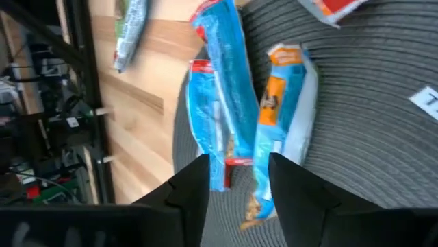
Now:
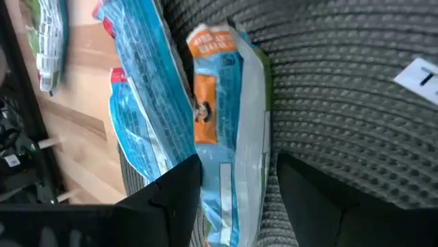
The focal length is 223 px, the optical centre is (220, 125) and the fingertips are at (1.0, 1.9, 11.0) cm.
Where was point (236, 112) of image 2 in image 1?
[293, 106]
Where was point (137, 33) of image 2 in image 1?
[225, 40]
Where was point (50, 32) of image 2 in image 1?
[133, 22]
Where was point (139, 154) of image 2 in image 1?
[203, 128]
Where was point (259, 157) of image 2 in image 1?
[302, 140]
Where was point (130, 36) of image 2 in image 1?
[220, 41]
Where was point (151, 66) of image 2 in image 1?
[231, 65]
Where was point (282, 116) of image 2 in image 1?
[324, 114]
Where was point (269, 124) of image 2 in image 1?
[313, 119]
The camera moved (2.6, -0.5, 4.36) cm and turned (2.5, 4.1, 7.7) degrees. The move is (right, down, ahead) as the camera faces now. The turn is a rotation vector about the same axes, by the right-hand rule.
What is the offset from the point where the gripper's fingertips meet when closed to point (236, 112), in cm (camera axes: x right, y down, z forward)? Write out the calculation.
Same point in image 1: (293, 106)
Lens distortion: small
Without the rotation = (293, 106) rotated by (-2.5, -4.1, -7.7) degrees = (273, 108)
Disparity in x = 273 - 236 = 37 px
Pixels from centre = 273 - 220 = 53 px
Depth = (focal length × move right - pixels from centre × move ahead) / disparity = (223 × 2.6 - 53 × 4.36) / 37 = (579.8 - 231.08) / 37 = 348.72 / 37 = 9.4 cm
Right of the camera = (x - centre x) × depth / focal length = (236 - 220) × 9.4 / 223 = 0.7 cm
Down from the camera = (y - centre y) × depth / focal length = (112 - 125) × 9.4 / 223 = -0.5 cm
Offset = (right, down, depth) - fingertips = (0.7, -0.5, 9.4) - (1.0, 1.9, 11.0) = (-0.3, -2.4, -1.6) cm
Would the fingertips close on that exact spot? no
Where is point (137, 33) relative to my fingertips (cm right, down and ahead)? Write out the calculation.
Same point in image 1: (225, 40)
Lens distortion: small
Without the rotation = (225, 40) rotated by (-2.5, -4.1, -7.7) degrees = (198, 52)
Disparity in x = 198 - 137 = 61 px
Pixels from centre = 198 - 220 = -22 px
Depth = (focal length × move right - pixels from centre × move ahead) / disparity = (223 × 2.6 - (-22) × 4.36) / 61 = (579.8 - (-95.92)) / 61 = 675.72 / 61 = 11.1 cm
Right of the camera = (x - centre x) × depth / focal length = (137 - 220) × 11.1 / 223 = -4.1 cm
Down from the camera = (y - centre y) × depth / focal length = (33 - 125) × 11.1 / 223 = -4.6 cm
Offset = (right, down, depth) - fingertips = (-4.1, -4.6, 11.1) - (1.0, 1.9, 11.0) = (-5.1, -6.5, 0.1) cm
Would the fingertips close on that exact spot? no
